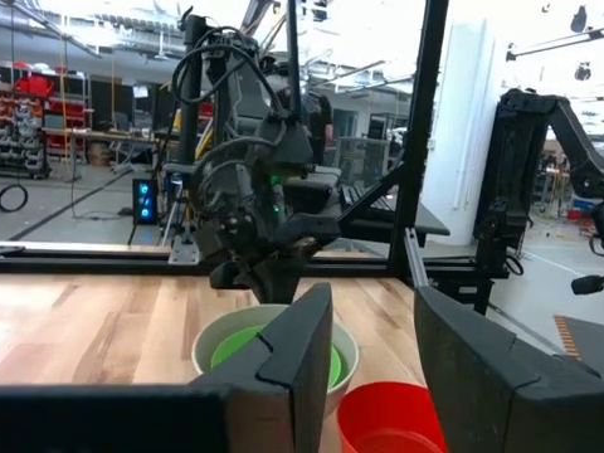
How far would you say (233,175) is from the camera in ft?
1.510

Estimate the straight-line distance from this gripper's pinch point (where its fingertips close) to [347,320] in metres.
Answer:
0.536

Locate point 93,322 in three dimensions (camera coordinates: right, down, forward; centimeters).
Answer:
(-27.0, 12.6, 55.2)

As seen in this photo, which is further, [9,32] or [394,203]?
[9,32]

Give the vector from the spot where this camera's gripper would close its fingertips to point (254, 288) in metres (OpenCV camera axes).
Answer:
(-0.073, 0.051, 0.365)

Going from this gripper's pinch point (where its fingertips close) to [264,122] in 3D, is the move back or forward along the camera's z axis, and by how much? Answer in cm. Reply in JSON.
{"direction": "forward", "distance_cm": 33.8}

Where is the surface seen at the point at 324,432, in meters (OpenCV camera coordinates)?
(0.020, 0.185, 0.362)

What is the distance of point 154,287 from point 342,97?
418.0 cm

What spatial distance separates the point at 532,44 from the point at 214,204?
4.939 m

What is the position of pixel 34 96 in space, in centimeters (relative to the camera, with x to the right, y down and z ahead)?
(-266.9, -130.6, 430.7)

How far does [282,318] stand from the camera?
8.2cm

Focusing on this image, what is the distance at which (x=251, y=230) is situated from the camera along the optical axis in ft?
1.442

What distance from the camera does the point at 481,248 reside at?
0.915 m

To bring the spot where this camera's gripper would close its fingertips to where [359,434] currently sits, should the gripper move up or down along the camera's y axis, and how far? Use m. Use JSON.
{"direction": "down", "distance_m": 0.168}

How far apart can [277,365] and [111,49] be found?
5.056m

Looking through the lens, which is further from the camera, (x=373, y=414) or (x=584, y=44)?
(x=584, y=44)

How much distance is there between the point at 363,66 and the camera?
14.526ft

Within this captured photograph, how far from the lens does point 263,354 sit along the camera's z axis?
0.069m

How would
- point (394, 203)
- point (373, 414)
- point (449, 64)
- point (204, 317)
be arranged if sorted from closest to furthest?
point (373, 414)
point (204, 317)
point (394, 203)
point (449, 64)

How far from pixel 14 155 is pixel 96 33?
151.2cm

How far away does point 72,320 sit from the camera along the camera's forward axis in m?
0.555

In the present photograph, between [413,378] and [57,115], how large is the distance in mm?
4929

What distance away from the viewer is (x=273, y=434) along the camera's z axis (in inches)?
1.97

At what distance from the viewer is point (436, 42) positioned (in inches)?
28.76

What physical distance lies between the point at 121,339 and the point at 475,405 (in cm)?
52.7

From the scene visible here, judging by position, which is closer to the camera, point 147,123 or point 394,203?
point 394,203

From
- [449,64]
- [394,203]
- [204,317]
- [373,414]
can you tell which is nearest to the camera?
[373,414]
